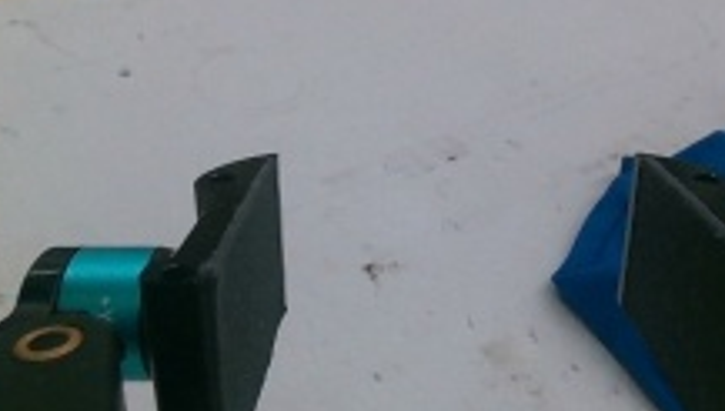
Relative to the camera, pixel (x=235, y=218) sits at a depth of 90 mm.
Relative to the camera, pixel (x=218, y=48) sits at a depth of 354 mm.
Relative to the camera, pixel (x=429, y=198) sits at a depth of 285 mm.
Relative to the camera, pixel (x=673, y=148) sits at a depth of 329 mm.
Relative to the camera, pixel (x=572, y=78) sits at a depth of 368 mm.
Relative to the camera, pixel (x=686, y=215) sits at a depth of 91 mm.
